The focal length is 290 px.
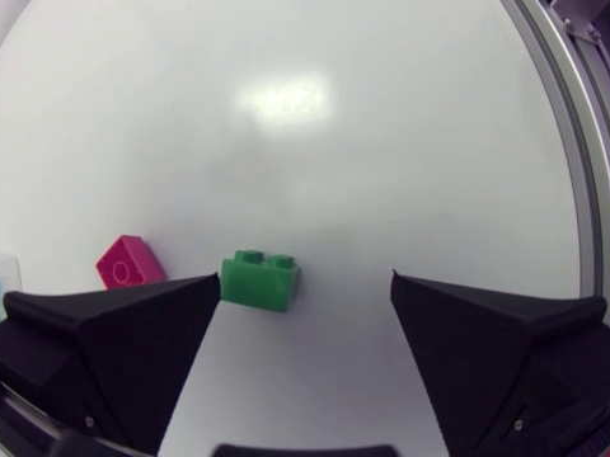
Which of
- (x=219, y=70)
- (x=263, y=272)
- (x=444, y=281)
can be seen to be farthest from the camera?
(x=219, y=70)

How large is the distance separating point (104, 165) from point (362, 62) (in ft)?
0.63

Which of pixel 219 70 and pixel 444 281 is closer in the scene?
pixel 444 281

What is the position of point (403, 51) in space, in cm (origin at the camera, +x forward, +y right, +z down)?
(15.2, 6.4, -11.3)

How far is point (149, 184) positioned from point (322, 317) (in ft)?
0.44

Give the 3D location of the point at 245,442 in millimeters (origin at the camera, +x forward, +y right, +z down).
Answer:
(149, -38, 142)

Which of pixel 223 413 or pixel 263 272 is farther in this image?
pixel 223 413

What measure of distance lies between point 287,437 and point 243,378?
50 millimetres

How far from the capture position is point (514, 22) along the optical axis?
0.470ft

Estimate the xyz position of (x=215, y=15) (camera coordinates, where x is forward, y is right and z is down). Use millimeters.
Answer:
(169, -69, -162)

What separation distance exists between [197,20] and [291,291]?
0.685 ft

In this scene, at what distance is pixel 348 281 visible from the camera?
0.489 feet

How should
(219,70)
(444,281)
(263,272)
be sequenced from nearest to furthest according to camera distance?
(263,272), (444,281), (219,70)

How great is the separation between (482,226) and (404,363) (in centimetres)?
8.9

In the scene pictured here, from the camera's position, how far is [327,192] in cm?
15.3

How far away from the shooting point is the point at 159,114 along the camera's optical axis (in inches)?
6.58

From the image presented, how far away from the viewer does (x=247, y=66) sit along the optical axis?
162 millimetres

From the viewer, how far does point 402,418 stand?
141mm

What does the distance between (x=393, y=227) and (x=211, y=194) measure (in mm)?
103

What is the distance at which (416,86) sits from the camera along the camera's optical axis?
0.494 feet

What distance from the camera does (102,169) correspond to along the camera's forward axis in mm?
170

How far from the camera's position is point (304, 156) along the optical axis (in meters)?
0.15

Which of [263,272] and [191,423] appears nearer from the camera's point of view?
[263,272]
